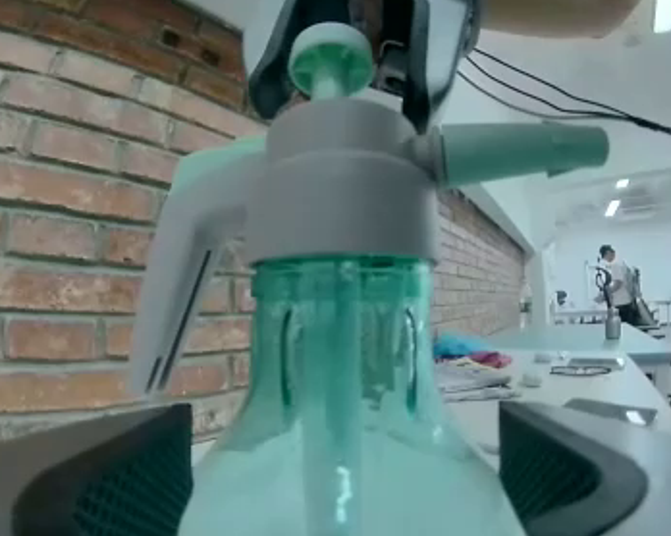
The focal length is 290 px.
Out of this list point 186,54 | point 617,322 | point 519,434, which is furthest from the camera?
point 617,322

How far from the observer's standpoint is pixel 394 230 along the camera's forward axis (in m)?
0.08

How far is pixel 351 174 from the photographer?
86 mm

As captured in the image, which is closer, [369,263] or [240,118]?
[369,263]

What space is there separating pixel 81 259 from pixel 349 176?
0.36 m

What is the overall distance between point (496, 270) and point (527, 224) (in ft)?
1.90

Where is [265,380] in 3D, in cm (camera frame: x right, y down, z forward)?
(-2.0, 3.2, 7.8)

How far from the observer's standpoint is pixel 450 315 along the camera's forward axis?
1.05 metres

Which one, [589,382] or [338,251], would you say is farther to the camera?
[589,382]

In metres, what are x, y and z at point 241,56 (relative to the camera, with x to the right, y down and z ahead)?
(-0.179, -0.394, 0.464)

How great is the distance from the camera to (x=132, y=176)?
0.34 m

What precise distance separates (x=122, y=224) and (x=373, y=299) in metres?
0.38

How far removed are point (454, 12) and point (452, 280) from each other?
107.2 cm

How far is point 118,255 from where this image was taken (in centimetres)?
31.8

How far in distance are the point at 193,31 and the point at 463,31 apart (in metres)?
0.51

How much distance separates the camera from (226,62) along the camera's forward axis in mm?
443

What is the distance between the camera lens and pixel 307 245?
0.234 ft

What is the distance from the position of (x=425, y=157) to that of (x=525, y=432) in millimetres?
85

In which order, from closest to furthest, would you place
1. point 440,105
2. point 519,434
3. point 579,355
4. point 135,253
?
1. point 519,434
2. point 440,105
3. point 135,253
4. point 579,355

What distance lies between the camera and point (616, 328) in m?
0.96

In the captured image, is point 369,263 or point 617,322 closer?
point 369,263

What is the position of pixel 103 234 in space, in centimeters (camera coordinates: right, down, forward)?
(-28.5, -4.1, 30.6)

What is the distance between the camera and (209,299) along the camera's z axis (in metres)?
0.40
